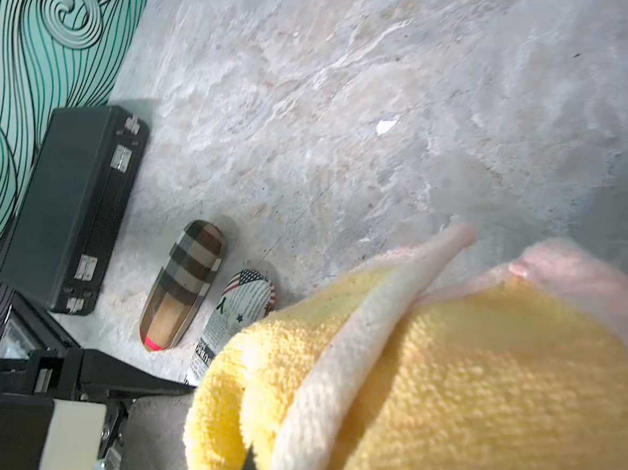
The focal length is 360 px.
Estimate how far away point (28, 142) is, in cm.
65.0
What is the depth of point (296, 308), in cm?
10.0
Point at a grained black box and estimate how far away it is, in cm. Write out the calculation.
Position in the image: (66, 227)
Opposite edges: (42, 304), (105, 106)
Size in the image = √((105 - 42)² + (304 - 106)²) = 208 px
True size ≈ 29.1 cm
Depth = focal length · true size / size in the image = 360 · 29.1 / 208 = 50.4 cm
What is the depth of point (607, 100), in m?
0.280
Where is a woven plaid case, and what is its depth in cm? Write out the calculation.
Position in the image: (179, 290)
Opposite edges: (149, 350), (212, 224)
Size in the image = √((212 - 149)² + (350 - 224)²) = 141 px
True size ≈ 16.2 cm
Depth = focal length · true size / size in the image = 360 · 16.2 / 141 = 41.4 cm
